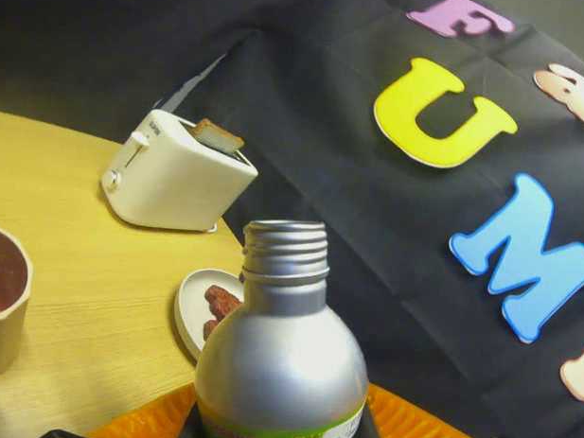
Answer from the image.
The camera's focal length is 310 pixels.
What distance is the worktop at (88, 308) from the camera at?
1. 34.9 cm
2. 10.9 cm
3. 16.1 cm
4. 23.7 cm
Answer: 4
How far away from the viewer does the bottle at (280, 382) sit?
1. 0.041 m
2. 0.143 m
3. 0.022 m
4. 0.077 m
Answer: 4
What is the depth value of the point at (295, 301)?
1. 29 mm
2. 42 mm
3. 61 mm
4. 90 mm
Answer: 4
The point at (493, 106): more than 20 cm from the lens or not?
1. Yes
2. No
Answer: 1
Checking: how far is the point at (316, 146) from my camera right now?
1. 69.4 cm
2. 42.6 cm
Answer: 1
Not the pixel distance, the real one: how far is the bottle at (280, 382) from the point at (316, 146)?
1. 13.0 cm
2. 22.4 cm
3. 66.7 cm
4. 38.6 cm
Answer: 3
